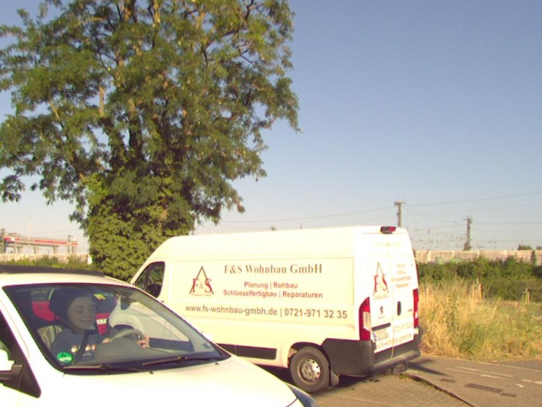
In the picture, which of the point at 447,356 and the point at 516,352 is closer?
the point at 447,356

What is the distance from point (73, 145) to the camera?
19081 millimetres

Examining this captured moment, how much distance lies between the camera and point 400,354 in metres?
9.81

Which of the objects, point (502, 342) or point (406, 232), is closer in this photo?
point (406, 232)

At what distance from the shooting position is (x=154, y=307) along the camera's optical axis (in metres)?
3.98

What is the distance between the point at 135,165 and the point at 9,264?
1802 centimetres

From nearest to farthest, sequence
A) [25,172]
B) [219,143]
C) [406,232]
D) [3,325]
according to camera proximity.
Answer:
1. [3,325]
2. [406,232]
3. [219,143]
4. [25,172]

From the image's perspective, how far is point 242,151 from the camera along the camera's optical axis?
2014cm

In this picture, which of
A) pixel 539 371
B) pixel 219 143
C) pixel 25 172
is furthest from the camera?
pixel 25 172

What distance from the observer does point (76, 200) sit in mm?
23084

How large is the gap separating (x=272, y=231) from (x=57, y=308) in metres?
5.96

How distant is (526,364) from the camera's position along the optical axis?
484 inches

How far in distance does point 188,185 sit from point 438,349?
11.7 m

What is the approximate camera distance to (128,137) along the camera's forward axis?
72.1 feet

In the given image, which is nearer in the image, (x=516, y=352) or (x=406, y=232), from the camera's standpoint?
(x=406, y=232)

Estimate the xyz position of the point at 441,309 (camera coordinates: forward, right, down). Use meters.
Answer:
(14.10, 3.73, 2.29)

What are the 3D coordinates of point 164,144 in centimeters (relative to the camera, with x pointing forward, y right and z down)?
(2022, -354, -190)

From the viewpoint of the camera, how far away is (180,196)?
21.5 meters

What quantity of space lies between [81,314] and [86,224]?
21.6 meters

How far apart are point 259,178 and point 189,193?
2.82m

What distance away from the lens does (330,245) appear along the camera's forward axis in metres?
9.24

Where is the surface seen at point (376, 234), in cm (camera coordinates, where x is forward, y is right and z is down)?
(939, 153, 45)

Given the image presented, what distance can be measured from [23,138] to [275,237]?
46.9 feet
